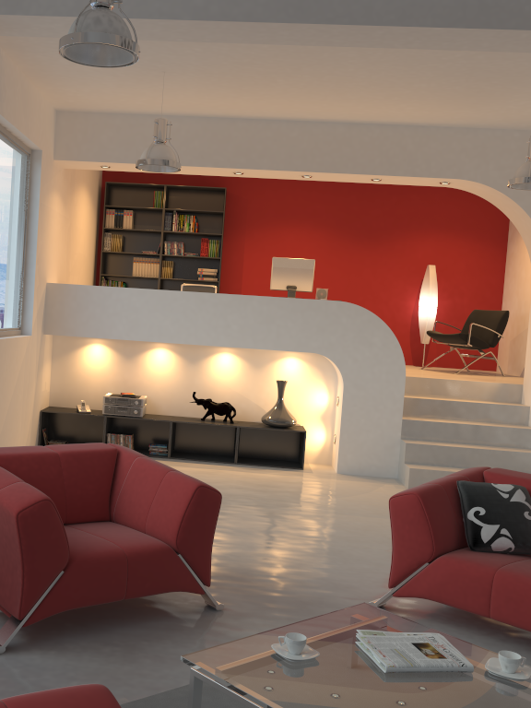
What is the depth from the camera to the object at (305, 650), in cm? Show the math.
Edge pixels: (274, 651), (317, 651)
Actual size across the line of sight ≈ 16.2 cm
Size in the image = 317 - 274 = 43 px
Focal length ≈ 820 px
Distance from the camera = focal length * actual size / size in the image = 820 * 16.2 / 43 = 308.9 cm
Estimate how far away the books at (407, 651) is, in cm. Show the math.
Edge pixels: (357, 630), (473, 669)
Actual size across the line of sight ≈ 46.3 cm
Size in the image = sqrt((473 - 357)^2 + (669 - 630)^2) = 122 px
Distance from the camera = focal length * actual size / size in the image = 820 * 46.3 / 122 = 311.2 cm
